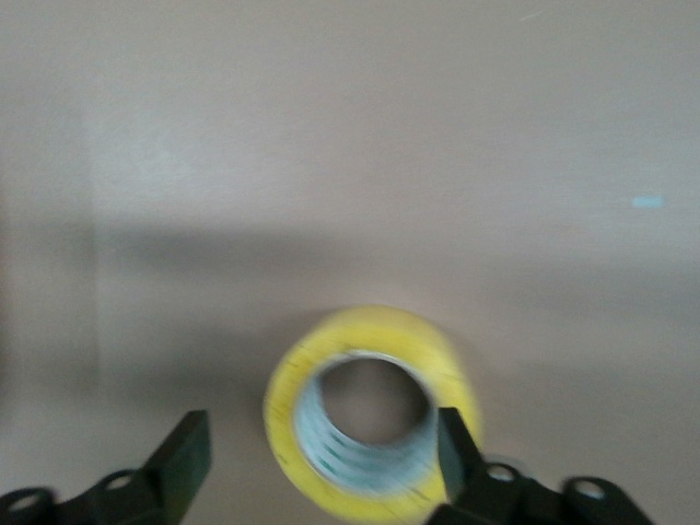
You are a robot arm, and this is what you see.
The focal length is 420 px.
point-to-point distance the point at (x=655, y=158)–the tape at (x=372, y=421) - 22.0 centimetres
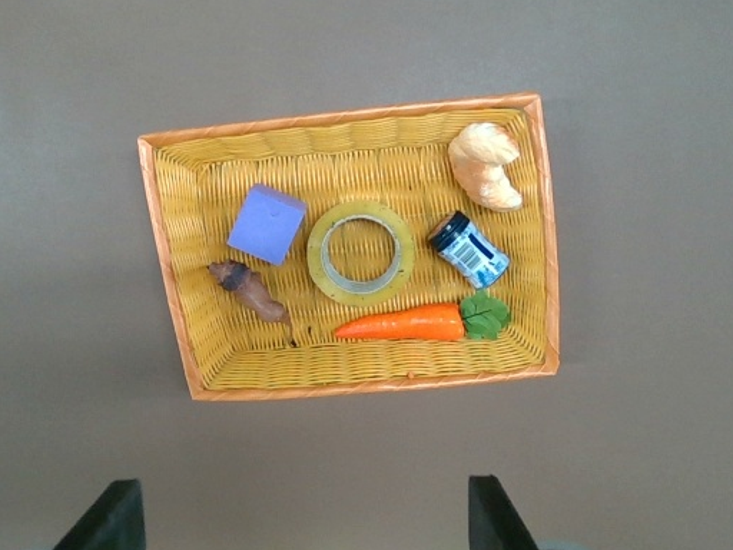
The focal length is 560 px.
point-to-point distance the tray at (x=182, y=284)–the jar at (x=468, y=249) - 29.8 centimetres
